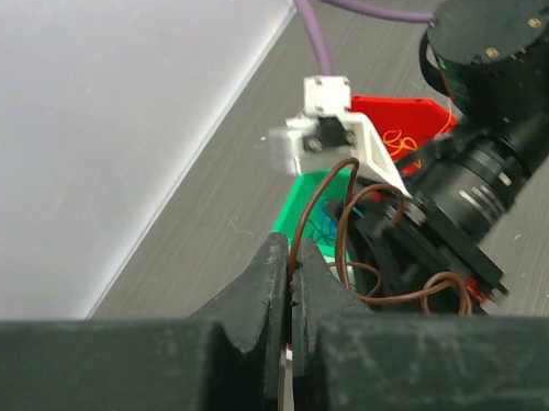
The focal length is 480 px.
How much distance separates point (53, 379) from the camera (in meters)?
0.033

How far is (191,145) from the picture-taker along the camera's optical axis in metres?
0.846

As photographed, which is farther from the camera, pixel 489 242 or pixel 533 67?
pixel 489 242

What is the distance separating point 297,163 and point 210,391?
0.206 m

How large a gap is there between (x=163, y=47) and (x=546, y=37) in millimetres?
652

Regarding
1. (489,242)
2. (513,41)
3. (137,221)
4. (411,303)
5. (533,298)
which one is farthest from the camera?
(137,221)

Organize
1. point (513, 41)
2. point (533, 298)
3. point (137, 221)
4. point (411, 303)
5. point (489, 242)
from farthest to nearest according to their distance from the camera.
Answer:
point (137, 221)
point (489, 242)
point (533, 298)
point (411, 303)
point (513, 41)

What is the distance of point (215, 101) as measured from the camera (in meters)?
0.873

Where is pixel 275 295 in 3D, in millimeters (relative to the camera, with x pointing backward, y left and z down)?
(-96, 0, 18)

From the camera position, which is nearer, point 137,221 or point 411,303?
point 411,303

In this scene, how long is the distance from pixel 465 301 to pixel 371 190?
0.078m

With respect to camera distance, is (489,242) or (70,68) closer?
(489,242)

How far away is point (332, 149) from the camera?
244 mm

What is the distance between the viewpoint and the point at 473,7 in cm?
22.1

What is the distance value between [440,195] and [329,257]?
29.0 centimetres

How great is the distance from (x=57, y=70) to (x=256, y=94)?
1.133 feet

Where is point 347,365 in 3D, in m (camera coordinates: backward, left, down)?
(-0.033, -0.005, 0.011)

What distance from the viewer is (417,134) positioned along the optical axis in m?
0.648

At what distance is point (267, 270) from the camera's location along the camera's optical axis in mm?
111

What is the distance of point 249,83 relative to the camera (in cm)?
89.1

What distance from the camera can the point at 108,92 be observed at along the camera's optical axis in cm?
69.9

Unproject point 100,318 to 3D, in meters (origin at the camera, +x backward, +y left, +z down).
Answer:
(-0.733, 0.262, 0.170)

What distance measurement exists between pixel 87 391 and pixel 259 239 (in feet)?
2.164
